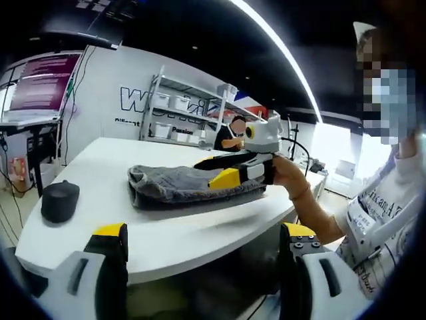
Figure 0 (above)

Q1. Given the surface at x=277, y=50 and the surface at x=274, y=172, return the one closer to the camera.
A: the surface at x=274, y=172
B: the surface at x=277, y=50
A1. A

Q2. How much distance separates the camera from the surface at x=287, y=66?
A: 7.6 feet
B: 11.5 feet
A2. A

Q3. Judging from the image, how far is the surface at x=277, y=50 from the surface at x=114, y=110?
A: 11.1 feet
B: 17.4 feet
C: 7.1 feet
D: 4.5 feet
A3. A

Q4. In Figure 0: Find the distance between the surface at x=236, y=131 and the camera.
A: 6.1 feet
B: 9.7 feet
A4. A

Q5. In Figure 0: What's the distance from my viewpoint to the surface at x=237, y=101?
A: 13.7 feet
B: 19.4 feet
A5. A

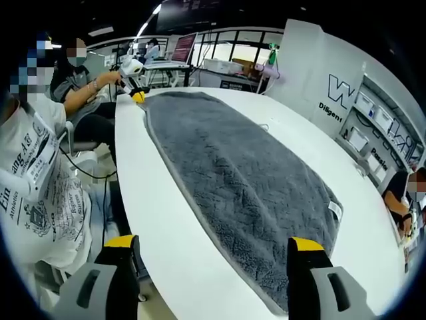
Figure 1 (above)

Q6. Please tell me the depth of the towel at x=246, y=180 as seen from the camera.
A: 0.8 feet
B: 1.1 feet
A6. A

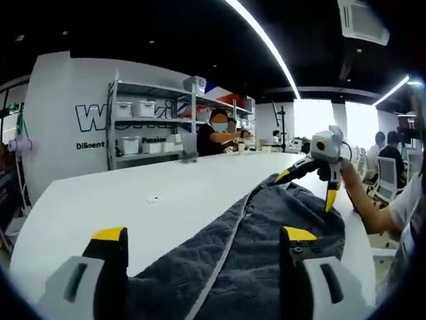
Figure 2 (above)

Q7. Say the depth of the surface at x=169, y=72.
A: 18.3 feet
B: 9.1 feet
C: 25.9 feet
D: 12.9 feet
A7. B

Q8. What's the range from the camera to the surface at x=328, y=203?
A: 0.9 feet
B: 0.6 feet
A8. B

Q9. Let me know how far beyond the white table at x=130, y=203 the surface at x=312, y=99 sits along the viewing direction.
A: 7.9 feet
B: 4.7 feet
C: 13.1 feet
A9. C

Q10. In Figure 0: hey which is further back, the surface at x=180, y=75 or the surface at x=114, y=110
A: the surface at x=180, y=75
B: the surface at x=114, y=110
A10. A

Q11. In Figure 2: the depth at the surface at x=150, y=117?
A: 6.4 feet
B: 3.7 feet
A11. A

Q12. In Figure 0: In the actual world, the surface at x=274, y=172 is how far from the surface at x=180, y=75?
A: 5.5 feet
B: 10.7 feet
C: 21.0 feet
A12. B

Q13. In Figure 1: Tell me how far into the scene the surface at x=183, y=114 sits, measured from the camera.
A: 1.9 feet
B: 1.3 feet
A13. B

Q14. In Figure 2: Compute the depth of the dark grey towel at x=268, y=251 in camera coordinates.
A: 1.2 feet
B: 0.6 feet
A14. B

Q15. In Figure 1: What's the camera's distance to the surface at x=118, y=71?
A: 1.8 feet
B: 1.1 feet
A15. B

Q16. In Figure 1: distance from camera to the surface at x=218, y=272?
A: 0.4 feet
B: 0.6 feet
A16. A

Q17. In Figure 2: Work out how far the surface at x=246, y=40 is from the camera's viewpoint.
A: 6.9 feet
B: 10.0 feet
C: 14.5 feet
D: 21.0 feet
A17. A

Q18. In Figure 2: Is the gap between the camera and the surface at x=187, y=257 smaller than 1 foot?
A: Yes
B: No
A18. A

